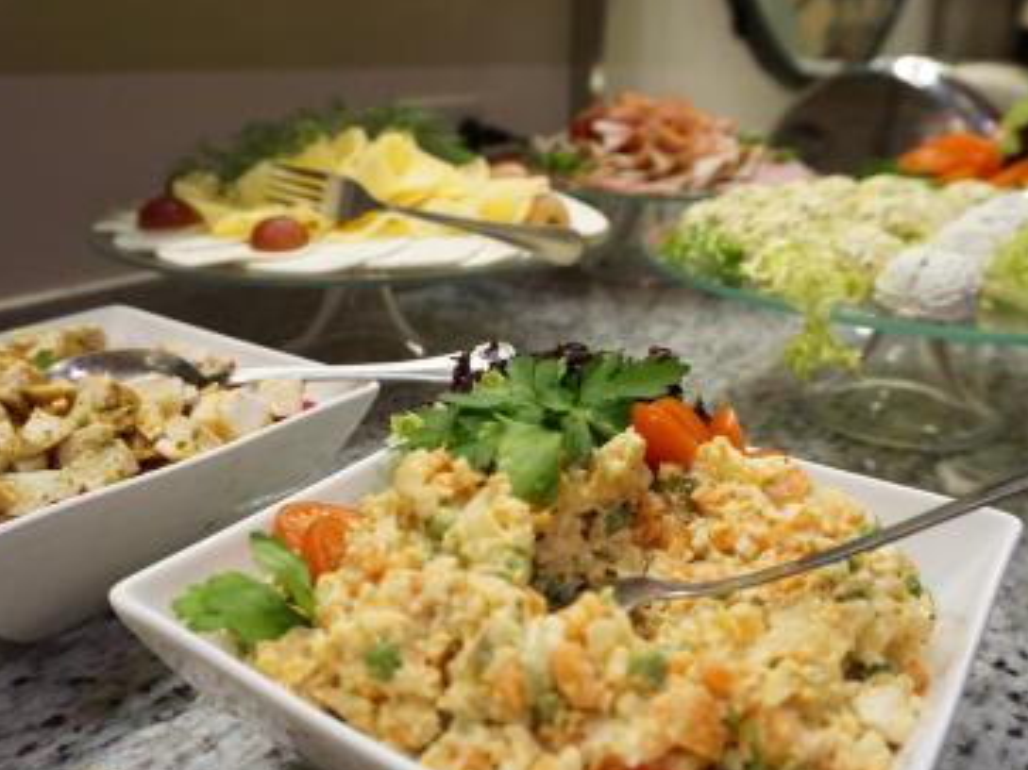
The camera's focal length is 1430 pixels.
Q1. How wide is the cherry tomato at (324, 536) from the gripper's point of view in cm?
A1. Approximately 2.5 centimetres.

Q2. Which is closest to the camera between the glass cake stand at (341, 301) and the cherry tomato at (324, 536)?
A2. Closer: the cherry tomato

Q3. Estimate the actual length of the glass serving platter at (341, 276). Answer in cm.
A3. About 26.8 centimetres.

